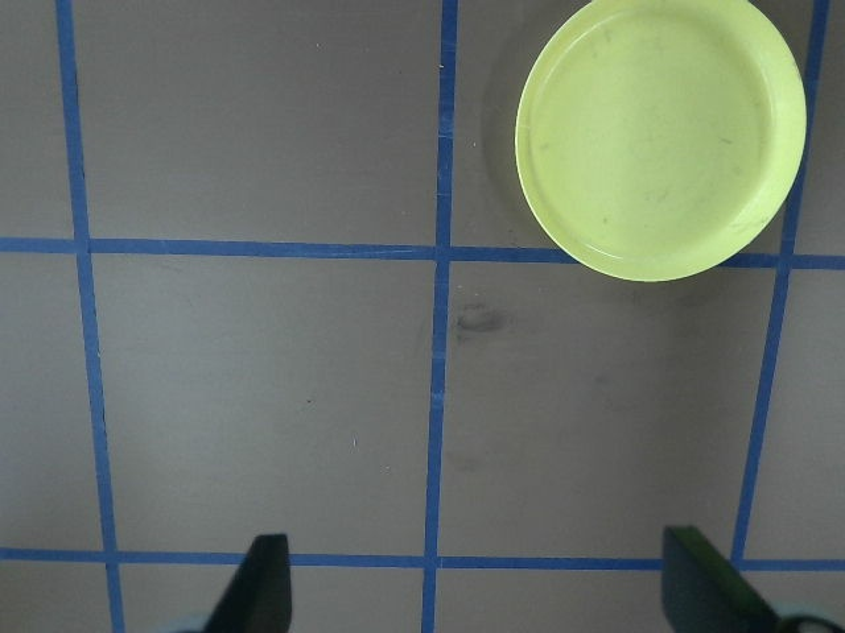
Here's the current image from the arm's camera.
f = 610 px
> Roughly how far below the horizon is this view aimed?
About 77 degrees
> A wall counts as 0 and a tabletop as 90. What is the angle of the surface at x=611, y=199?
About 89 degrees
